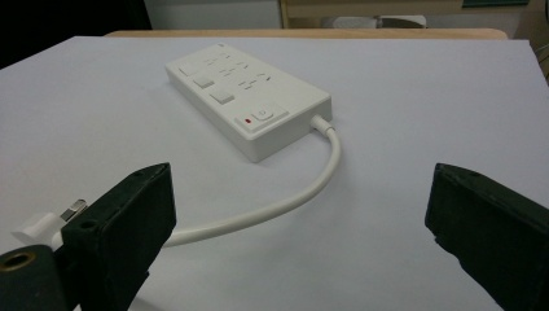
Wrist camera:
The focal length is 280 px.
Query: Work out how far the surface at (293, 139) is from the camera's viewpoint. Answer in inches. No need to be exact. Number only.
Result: 9
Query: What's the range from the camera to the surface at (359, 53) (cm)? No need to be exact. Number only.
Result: 35
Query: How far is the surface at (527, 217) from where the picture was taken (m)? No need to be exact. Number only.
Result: 0.06
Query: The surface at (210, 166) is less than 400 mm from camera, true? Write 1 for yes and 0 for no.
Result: 1
